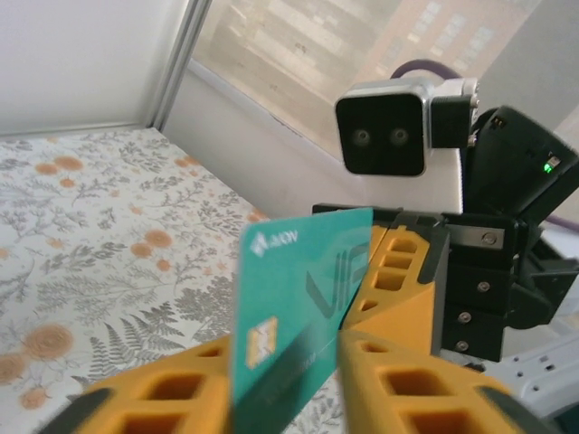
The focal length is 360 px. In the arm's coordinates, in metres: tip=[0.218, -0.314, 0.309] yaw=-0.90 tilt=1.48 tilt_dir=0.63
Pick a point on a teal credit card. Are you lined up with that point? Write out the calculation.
Teal credit card: pixel (302, 266)
Where the gripper would land if lowered vertically: (292, 349)
Error right in the image ≈ -0.008 m (as if seen from straight overhead; perspective puts the point's pixel right of the landing spot)
Error up in the image ≈ 0.005 m
Image right, in the arm's axes = (cos(yaw), sin(yaw)) = (cos(-0.90), sin(-0.90)) = (0.622, -0.783)
Image up, in the arm's axes = (-sin(yaw), cos(yaw)) = (0.783, 0.622)
Move = error right * image right + error up * image up = -0.008 * (0.622, -0.783) + 0.005 * (0.783, 0.622) = (-0.001, 0.009) m
Target = tip + move = (0.218, -0.314) + (-0.001, 0.009) = (0.217, -0.305) m
Length of the move = sqrt((-0.001)^2 + 0.009^2) = 0.009 m
Lined up (within 0.02 m)? 0.009 < 0.02, so yes
